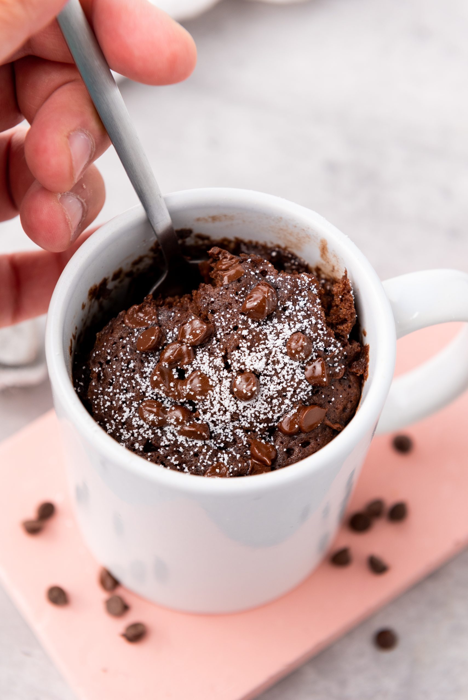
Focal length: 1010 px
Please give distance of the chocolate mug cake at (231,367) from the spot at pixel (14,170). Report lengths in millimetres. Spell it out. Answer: One hundred thirty-two millimetres.
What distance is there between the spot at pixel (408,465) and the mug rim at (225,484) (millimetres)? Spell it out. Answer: One hundred twenty-six millimetres.
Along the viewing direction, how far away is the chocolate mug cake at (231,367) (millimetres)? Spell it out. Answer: Two hundred fifty-one millimetres.
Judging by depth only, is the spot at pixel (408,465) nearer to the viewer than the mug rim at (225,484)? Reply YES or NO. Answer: NO.
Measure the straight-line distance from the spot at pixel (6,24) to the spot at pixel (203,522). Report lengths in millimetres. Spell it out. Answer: One hundred twenty-three millimetres.
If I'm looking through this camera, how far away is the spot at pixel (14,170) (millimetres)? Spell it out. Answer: Three hundred thirty-nine millimetres.
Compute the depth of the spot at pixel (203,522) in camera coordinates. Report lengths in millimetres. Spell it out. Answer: Two hundred thirty-seven millimetres.
